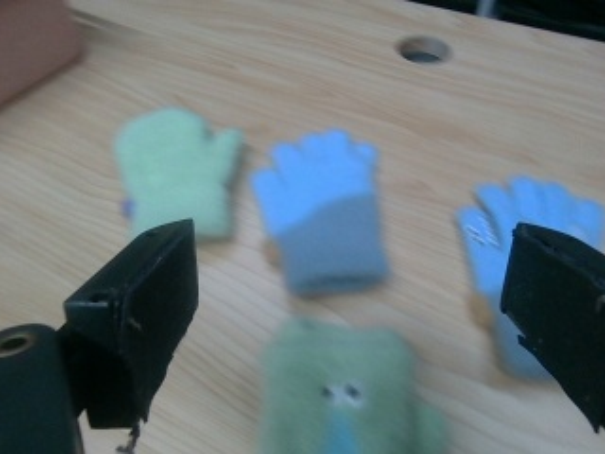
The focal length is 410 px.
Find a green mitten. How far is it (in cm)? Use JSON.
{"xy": [341, 405], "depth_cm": 17.5}
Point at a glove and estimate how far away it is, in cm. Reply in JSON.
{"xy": [314, 193], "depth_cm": 26.1}
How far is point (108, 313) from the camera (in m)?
0.062
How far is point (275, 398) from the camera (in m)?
0.178
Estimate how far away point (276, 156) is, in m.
0.291
